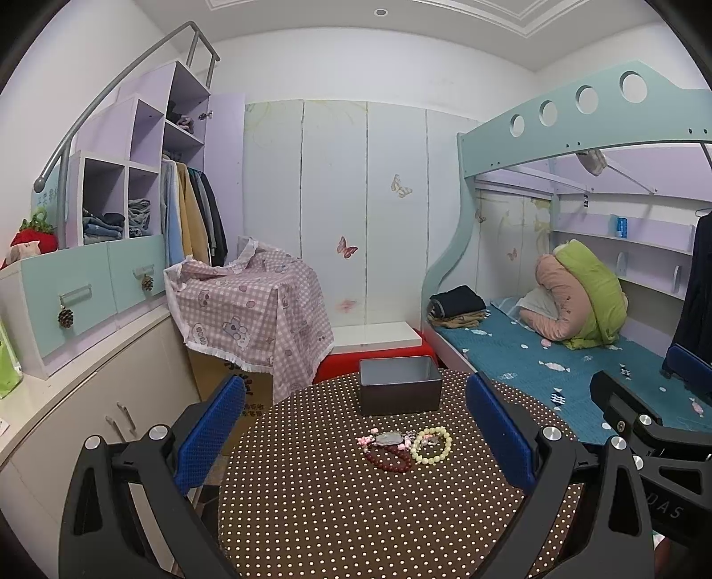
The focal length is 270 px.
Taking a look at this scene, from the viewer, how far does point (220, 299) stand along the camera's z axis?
906 millimetres

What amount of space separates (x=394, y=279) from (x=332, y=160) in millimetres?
858

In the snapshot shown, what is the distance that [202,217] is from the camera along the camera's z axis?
1.200 meters

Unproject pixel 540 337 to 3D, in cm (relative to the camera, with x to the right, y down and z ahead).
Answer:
(107.3, 22.8, 135.6)

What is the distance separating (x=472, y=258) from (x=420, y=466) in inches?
66.88

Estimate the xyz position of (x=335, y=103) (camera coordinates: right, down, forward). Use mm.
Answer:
(-139, -1236, 1433)

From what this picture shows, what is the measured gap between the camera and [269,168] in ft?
4.873

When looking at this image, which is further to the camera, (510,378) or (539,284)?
(539,284)

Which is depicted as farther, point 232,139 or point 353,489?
point 232,139

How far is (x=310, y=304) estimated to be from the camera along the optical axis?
1338 mm

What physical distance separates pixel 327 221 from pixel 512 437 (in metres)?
1.655

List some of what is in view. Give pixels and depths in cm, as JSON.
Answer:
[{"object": "open dark box", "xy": [399, 388], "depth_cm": 44.7}]

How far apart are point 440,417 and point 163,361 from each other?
913 millimetres

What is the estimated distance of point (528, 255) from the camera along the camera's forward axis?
1836mm

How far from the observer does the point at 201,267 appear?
3.335 feet

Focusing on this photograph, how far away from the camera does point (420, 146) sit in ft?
5.153

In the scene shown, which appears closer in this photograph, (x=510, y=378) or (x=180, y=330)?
(x=180, y=330)

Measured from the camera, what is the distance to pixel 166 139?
0.998m
